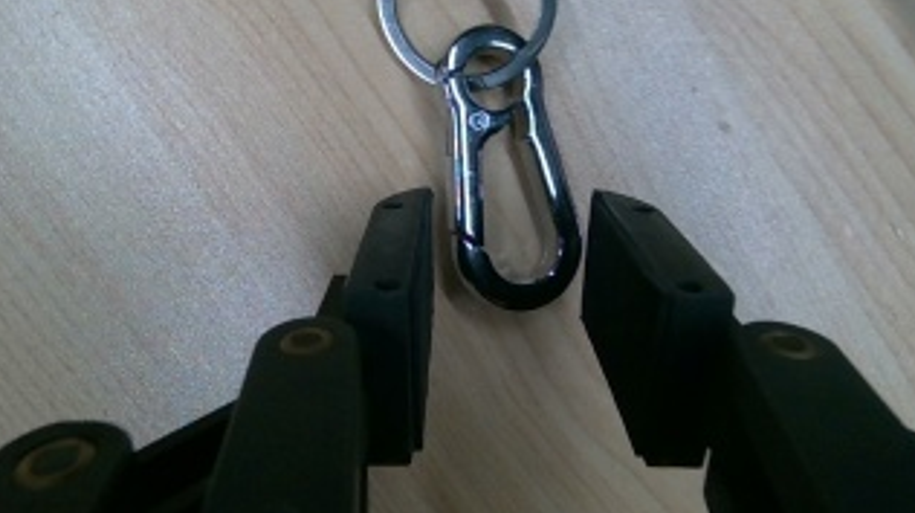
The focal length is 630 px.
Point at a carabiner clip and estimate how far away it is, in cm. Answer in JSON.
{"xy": [479, 123], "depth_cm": 9.6}
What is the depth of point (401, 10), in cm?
10.8
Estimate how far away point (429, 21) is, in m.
0.11
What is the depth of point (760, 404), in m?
0.06
